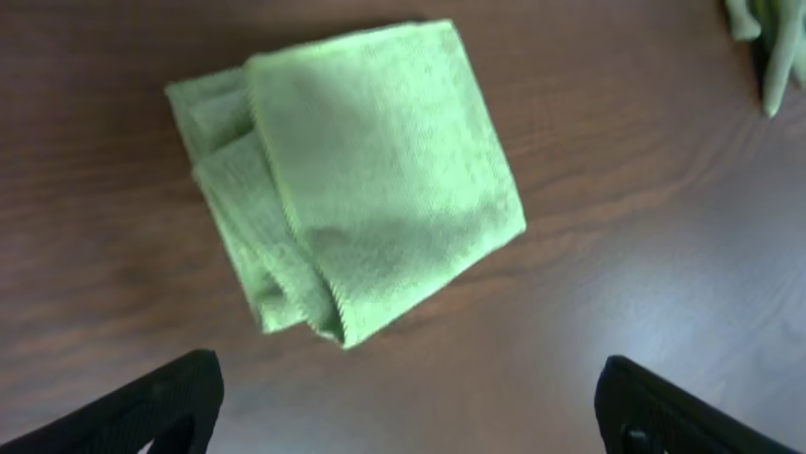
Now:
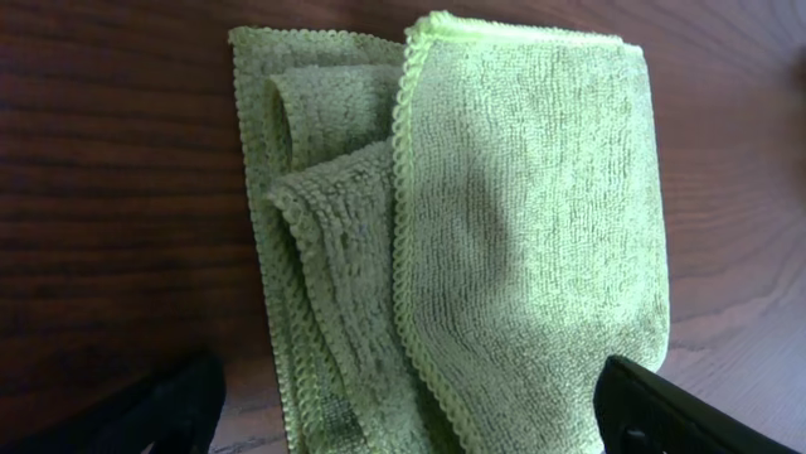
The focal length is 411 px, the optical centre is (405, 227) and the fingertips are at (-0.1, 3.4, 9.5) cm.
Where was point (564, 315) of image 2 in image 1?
[417, 211]
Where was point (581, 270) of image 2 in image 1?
[424, 181]
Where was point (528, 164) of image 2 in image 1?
[360, 120]
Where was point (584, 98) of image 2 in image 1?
[390, 72]
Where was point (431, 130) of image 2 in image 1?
[282, 117]
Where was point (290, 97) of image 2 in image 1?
[201, 118]
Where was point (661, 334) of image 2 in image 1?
[503, 214]
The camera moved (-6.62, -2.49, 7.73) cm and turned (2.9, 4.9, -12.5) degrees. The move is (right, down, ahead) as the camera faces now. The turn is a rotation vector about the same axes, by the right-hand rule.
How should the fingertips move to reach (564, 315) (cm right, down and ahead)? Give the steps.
Same point in image 1: (417, 211)
Lens distortion: small
Corrected for the turn = (417, 211) rotated by (-2.9, -4.9, 12.5) degrees = (383, 231)
Disparity in x = 383 - 564 = -181 px
Pixels from centre = 383 - 405 = -22 px
Depth = (focal length * move right - pixels from centre * move ahead) / disparity = (411 * (-6.62) - (-22) * 7.73) / (-181) = (-2720.82 - (-170.06)) / (-181) = -2550.76 / (-181) = 14.1 cm
Right of the camera = (x - centre x) * depth / focal length = (564 - 405) * 14.1 / 411 = 5.5 cm
Down from the camera = (y - centre y) * depth / focal length = (315 - 227) * 14.1 / 411 = 3.0 cm
Offset = (right, down, depth) - fingertips = (5.5, 3.0, 14.1) - (-0.1, 3.4, 9.5) = (5.6, -0.4, 4.6) cm
Would the fingertips close on that exact spot? no
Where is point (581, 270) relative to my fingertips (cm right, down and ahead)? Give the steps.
Same point in image 1: (424, 181)
Lens distortion: small
Corrected for the turn = (424, 181) rotated by (-2.9, -4.9, 12.5) degrees = (396, 203)
Disparity in x = 396 - 581 = -185 px
Pixels from centre = 396 - 405 = -9 px
Depth = (focal length * move right - pixels from centre * move ahead) / disparity = (411 * (-6.62) - (-9) * 7.73) / (-185) = (-2720.82 - (-69.57)) / (-185) = -2651.25 / (-185) = 14.3 cm
Right of the camera = (x - centre x) * depth / focal length = (581 - 405) * 14.3 / 411 = 6.1 cm
Down from the camera = (y - centre y) * depth / focal length = (270 - 227) * 14.3 / 411 = 1.5 cm
Offset = (right, down, depth) - fingertips = (6.1, 1.5, 14.3) - (-0.1, 3.4, 9.5) = (6.2, -1.9, 4.8) cm
Would the fingertips close on that exact spot? no
